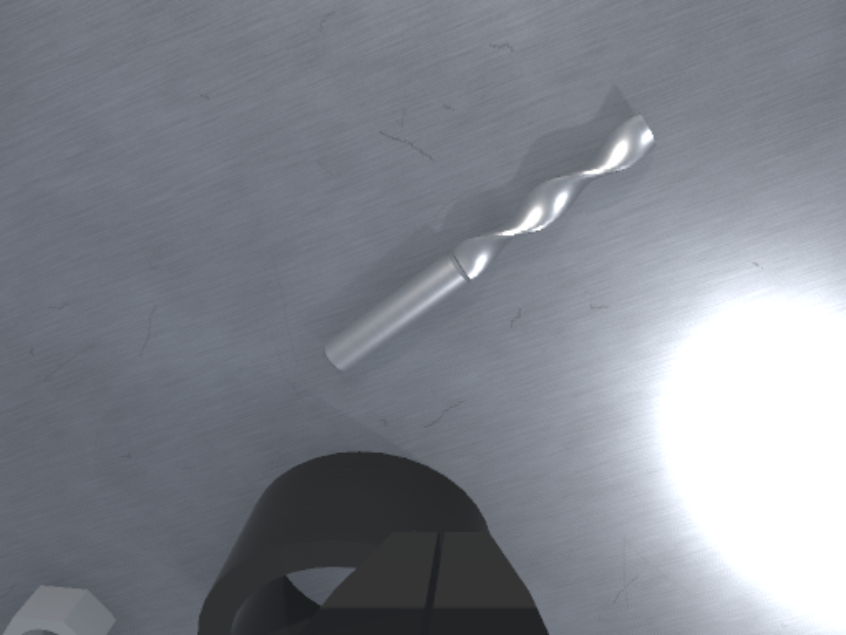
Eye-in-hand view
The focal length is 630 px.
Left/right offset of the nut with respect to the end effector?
Left: 6.5 inches

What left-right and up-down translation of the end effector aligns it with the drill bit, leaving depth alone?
Right: 0.1 inches and up: 0.6 inches

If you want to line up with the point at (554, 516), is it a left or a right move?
Right

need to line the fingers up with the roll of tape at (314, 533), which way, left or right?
Left

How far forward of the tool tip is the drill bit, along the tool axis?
4.4 inches

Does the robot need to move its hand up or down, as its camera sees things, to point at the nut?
Down

